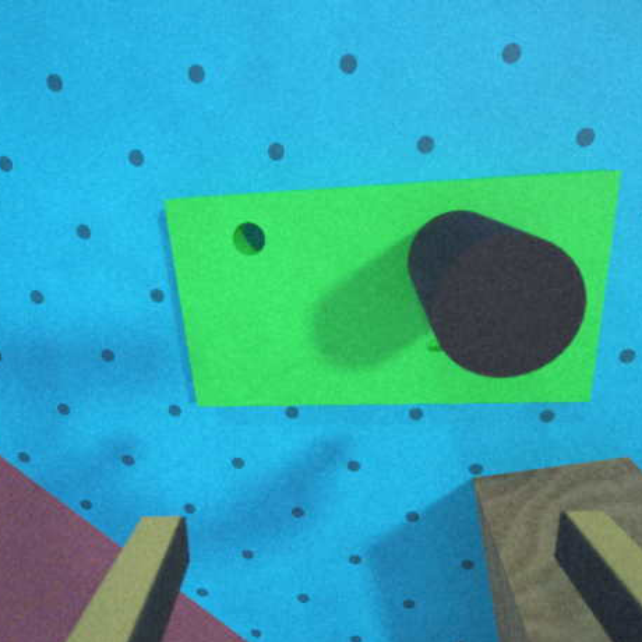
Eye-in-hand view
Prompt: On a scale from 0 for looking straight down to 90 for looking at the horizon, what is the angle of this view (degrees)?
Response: 18°

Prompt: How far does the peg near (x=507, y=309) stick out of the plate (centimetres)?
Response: 6.3 cm

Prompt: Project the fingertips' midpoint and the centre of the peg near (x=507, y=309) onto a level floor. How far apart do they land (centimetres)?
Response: 5.2 cm

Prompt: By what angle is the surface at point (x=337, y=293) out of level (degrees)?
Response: 0°

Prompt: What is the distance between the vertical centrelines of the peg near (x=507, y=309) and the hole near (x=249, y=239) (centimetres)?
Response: 7.4 cm

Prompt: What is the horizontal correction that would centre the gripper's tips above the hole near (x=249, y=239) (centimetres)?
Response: 6.7 cm

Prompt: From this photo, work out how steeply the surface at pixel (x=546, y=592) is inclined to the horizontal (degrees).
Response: 90°

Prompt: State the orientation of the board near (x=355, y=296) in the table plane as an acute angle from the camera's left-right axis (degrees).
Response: 4°

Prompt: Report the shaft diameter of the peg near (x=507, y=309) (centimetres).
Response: 3.4 cm

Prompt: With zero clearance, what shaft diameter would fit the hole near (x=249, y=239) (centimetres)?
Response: 1.2 cm

